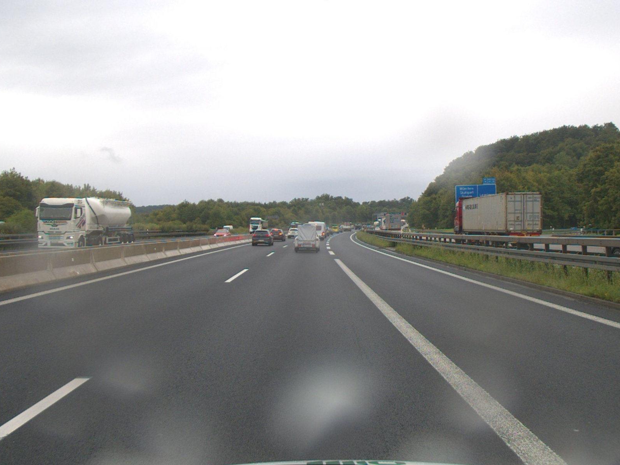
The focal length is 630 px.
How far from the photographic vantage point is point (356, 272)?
2260cm

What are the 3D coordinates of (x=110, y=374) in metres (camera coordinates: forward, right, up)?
(6.81, -2.16, -1.46)

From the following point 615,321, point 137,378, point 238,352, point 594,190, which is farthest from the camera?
point 594,190

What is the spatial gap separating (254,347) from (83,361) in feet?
7.02

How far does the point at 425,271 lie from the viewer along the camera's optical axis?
77.3 feet

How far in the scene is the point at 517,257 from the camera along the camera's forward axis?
69.9 ft

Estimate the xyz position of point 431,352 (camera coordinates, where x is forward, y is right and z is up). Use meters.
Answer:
(7.94, 1.54, -1.46)

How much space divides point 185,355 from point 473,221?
44783mm

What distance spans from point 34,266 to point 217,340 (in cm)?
1041

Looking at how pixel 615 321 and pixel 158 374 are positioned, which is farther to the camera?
pixel 615 321

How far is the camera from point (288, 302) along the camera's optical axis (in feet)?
43.7

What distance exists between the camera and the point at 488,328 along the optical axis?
983 centimetres

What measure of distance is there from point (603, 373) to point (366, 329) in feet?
12.6

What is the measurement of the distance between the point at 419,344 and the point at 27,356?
16.3 feet

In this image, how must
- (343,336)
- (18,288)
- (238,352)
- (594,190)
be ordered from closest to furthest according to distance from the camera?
(238,352), (343,336), (18,288), (594,190)

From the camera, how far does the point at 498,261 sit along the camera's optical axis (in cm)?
2353

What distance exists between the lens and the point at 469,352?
26.1 ft

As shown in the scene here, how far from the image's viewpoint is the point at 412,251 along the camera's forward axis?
3947 cm

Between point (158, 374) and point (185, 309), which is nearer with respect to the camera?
point (158, 374)

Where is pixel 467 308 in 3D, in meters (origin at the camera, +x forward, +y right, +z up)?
(12.52, 3.17, -1.45)

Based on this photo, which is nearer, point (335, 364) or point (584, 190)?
point (335, 364)

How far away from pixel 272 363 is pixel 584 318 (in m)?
6.54

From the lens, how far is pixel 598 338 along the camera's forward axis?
9.07m
